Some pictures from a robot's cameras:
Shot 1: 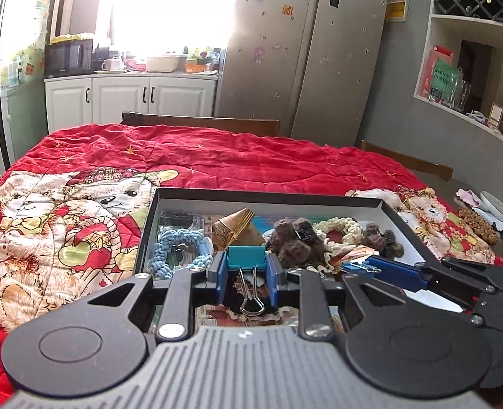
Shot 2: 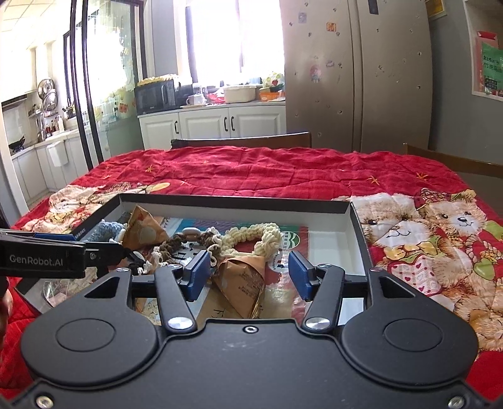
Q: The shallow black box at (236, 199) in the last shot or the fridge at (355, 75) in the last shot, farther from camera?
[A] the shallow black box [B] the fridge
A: [B] the fridge
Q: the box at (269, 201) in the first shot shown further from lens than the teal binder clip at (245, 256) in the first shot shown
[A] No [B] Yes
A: [B] Yes
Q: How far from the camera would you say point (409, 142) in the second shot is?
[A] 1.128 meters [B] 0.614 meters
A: [A] 1.128 meters
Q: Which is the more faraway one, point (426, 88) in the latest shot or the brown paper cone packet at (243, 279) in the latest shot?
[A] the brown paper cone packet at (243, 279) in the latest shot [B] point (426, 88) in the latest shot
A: [B] point (426, 88) in the latest shot
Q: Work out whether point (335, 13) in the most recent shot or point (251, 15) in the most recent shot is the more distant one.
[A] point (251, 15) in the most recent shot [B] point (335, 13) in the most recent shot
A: [A] point (251, 15) in the most recent shot
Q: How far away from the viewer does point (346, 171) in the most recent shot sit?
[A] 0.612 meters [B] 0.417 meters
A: [B] 0.417 meters
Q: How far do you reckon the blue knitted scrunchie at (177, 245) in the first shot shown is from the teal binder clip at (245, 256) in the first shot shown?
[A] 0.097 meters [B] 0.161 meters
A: [A] 0.097 meters
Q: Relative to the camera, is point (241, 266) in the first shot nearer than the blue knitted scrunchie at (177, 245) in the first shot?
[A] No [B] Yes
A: [B] Yes
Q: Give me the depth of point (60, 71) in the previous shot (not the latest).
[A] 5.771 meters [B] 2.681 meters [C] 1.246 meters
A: [C] 1.246 meters
